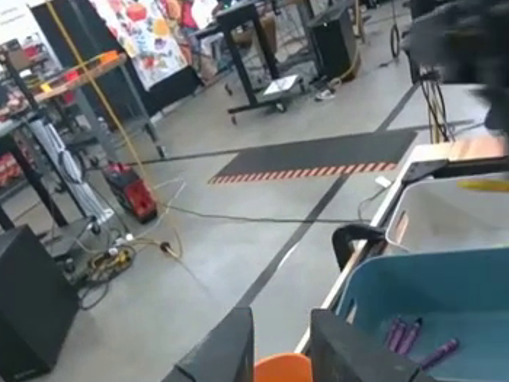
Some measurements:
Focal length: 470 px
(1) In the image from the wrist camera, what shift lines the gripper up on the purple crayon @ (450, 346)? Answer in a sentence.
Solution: Aiming the tool tip at the purple crayon @ (450, 346) without moving forward requires 0.20 metres to the right and 0.20 metres down.
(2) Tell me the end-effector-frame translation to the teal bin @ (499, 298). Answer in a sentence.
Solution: The fingertips will meet the teal bin @ (499, 298) after a gripper-frame move of 0.25 metres to the right, 0.15 metres down and 0.33 metres forward.
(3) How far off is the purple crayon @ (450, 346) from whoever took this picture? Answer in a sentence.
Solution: The purple crayon @ (450, 346) has a depth from the camera of 0.47 metres.
